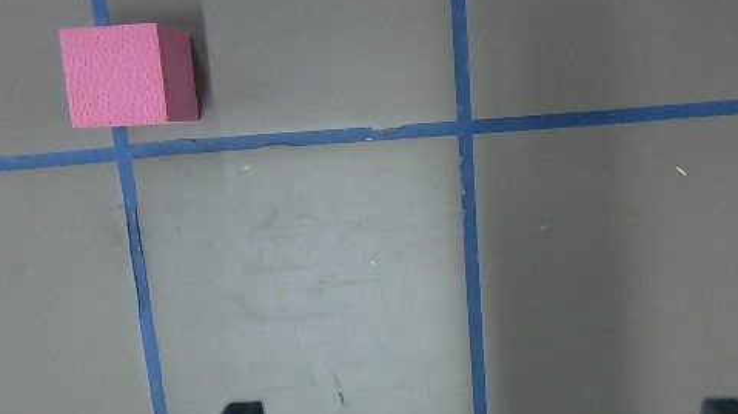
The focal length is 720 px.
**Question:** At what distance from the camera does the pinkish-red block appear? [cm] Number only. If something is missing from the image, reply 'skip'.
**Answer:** 43.6

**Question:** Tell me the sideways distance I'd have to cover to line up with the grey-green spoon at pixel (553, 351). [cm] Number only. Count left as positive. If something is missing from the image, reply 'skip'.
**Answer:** skip

